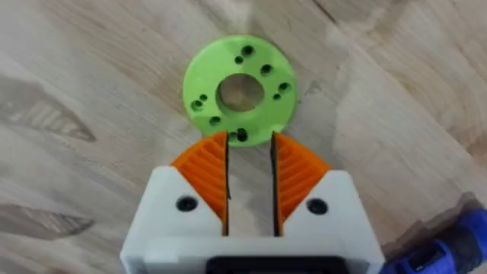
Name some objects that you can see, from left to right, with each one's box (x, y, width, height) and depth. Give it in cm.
green ring disc: [183, 35, 115, 112]; 20.0 cm
blue power tool: [380, 209, 107, 65]; 27.0 cm

